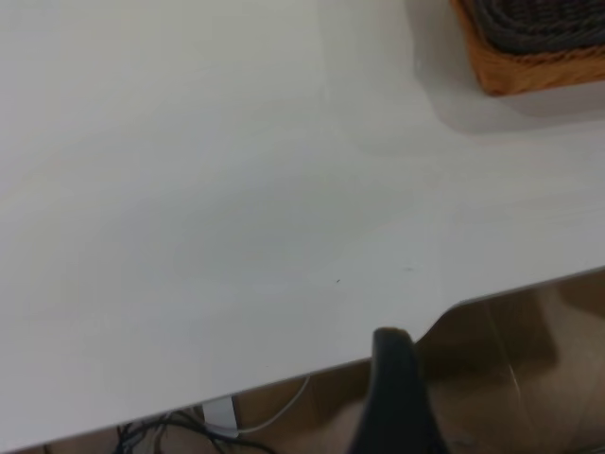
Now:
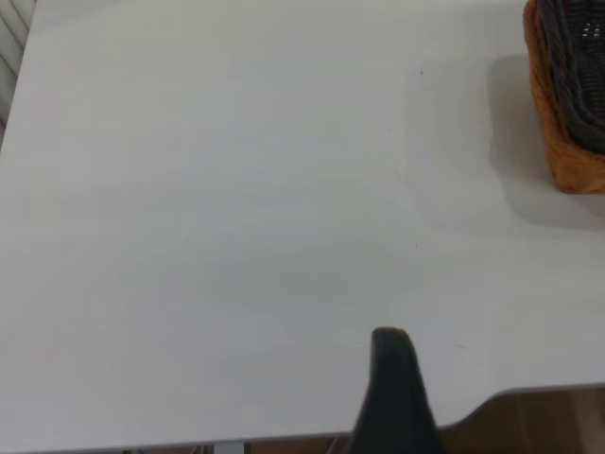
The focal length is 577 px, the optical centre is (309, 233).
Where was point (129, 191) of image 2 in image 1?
[48, 167]
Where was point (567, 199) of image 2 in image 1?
[494, 102]
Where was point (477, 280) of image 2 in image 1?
[418, 199]
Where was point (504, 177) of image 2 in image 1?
[431, 89]
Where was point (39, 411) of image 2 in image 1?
[5, 407]
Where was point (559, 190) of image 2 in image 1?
[486, 94]
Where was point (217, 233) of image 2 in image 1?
[150, 196]
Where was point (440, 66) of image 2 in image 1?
out of view
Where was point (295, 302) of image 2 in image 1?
[243, 253]
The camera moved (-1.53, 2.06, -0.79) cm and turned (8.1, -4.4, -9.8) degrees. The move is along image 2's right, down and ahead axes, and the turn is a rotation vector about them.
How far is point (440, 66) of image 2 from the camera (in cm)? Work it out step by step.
In image 1: out of view, so can't triangulate
Depth: about 61.7 cm
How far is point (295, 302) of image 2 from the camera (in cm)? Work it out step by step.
In image 1: (243, 253)
Lens distortion: small
With the camera's turn undone = (243, 253) rotated by (-8.1, 4.4, 9.8) degrees = (277, 327)
Disparity in y = 327 - 302 = 25 px
Pixels from centre = 327 - 233 = 94 px
Depth = (focal length * move down - pixels from centre * move ahead) / disparity = (577 * 2.06 - 94 * (-0.79)) / 25 = (1188.62 - (-74.26)) / 25 = 1262.88 / 25 = 50.5 cm
